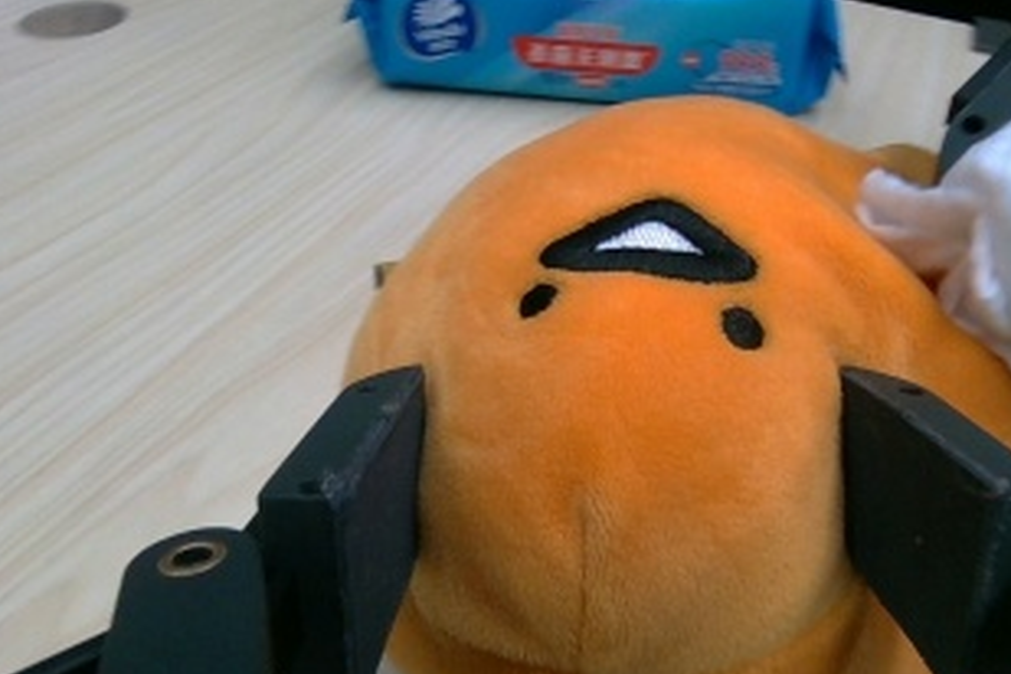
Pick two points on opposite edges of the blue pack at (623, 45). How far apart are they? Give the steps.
True span ≈ 20.2 cm
Opposite edges: (368, 45), (839, 45)
Span in the image = 839 − 368 = 471 px
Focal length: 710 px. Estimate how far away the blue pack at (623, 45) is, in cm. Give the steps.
Distance from the camera = focal length × true span ÷ span in the image = 710 × 20.2 ÷ 471 = 30.5 cm
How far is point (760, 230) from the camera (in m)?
0.094
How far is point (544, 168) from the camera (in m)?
0.102
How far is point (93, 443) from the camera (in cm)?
18.5
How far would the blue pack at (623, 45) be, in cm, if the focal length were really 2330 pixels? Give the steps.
Distance from the camera = focal length × true span ÷ span in the image = 2330 × 20.2 ÷ 471 = 99.9 cm
